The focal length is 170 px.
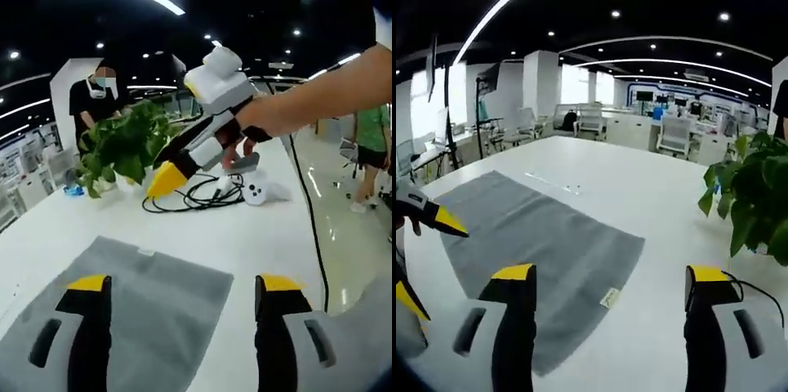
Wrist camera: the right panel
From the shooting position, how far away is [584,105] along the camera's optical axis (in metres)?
3.095

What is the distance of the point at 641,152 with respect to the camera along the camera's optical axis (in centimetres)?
95.3

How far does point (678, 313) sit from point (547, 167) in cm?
71.1

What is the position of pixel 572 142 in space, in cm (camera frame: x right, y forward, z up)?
(-14.1, 114.6, 36.8)

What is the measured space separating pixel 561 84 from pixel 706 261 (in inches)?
250.11

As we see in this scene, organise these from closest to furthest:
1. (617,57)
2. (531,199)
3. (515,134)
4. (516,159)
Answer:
(531,199), (516,159), (515,134), (617,57)

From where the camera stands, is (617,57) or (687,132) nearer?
(687,132)

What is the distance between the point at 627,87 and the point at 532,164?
7.196m

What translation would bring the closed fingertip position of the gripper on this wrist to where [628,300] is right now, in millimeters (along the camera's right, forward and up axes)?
(35, 116, -122)

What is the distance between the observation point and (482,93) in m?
1.563

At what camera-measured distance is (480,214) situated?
17.50 inches

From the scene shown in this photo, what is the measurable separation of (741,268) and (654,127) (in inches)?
109.36

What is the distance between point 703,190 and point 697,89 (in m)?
6.889

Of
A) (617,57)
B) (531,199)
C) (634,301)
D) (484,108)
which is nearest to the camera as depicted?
(634,301)

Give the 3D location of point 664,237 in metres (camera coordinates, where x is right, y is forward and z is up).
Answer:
(0.167, 0.369, -0.098)

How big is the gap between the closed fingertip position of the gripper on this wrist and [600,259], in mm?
211

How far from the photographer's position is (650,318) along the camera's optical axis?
0.683 ft

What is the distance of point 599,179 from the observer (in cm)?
64.1

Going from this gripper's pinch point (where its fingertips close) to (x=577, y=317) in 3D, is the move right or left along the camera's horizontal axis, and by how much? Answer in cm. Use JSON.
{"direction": "left", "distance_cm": 4.9}

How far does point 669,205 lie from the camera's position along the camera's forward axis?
0.482 m

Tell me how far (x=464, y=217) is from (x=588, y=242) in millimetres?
402

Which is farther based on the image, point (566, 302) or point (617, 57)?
point (617, 57)

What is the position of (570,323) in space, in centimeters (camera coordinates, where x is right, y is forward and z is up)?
(-3.7, 21.1, -19.5)

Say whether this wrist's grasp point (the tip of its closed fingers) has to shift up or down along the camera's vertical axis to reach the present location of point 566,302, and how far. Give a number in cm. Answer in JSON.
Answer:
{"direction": "down", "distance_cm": 12.4}

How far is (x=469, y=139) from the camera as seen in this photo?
1.879 m

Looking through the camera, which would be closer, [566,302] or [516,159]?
[566,302]

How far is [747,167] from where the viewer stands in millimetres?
220
